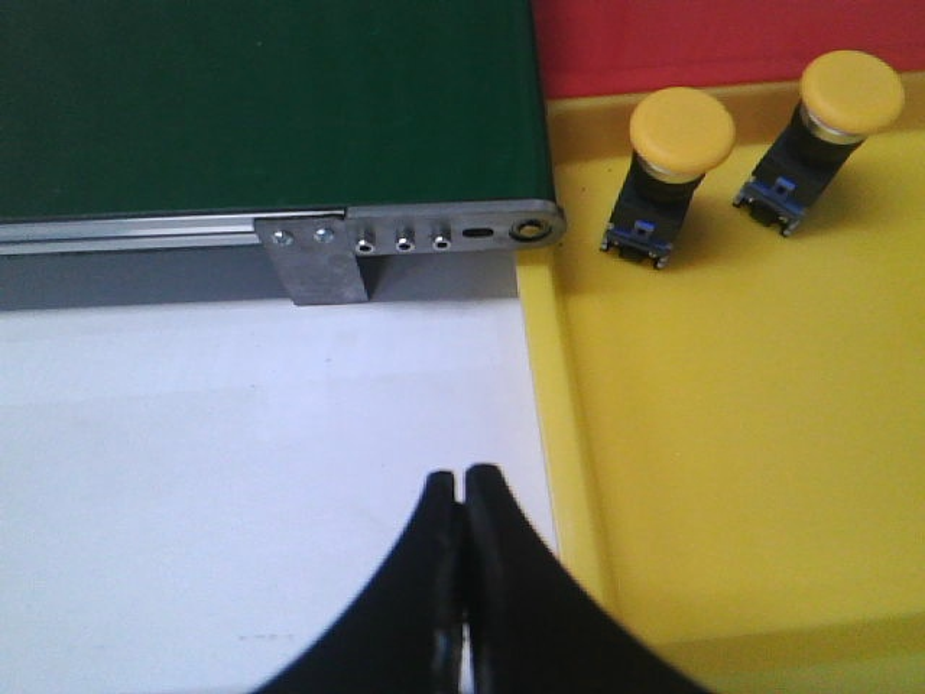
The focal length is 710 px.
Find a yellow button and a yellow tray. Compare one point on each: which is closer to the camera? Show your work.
Yellow button: at (849, 87), depth ≈ 26.8 cm
Yellow tray: at (730, 396), depth ≈ 29.9 cm
Compare the depths: 26.8 < 29.9
Closer to the camera: yellow button
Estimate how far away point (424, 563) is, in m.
0.084
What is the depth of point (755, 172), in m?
0.314
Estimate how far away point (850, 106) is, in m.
0.265
